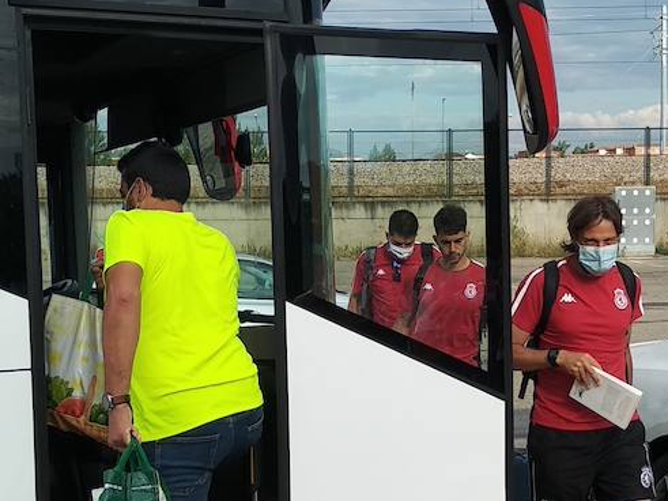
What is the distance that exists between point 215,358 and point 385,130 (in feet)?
3.13

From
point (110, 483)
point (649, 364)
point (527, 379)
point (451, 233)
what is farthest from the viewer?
point (649, 364)

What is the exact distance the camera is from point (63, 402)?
4746mm

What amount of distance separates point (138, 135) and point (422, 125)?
1.83 meters

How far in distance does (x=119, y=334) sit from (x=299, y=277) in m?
0.67

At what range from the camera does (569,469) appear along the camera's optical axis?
515 centimetres

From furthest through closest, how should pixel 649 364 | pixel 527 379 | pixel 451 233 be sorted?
pixel 649 364 > pixel 527 379 > pixel 451 233

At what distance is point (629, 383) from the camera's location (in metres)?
5.28

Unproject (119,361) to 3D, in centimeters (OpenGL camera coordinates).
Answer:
(-61, -32, -393)

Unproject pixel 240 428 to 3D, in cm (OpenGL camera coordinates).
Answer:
(-29, -55, -423)

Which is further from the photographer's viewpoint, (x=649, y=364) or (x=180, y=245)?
(x=649, y=364)

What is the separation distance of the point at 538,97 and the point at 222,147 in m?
1.51

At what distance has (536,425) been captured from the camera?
17.2ft

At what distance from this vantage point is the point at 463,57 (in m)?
4.67

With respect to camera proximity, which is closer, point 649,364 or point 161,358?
point 161,358

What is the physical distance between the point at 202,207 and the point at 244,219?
315 mm

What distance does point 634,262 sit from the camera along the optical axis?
30426mm

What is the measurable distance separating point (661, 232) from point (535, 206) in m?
3.25

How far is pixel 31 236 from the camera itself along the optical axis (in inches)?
159

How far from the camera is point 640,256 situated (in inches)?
1212

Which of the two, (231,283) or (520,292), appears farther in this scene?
(520,292)

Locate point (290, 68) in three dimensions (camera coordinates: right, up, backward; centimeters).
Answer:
(-13, 57, -435)

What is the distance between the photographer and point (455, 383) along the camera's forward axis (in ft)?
15.2
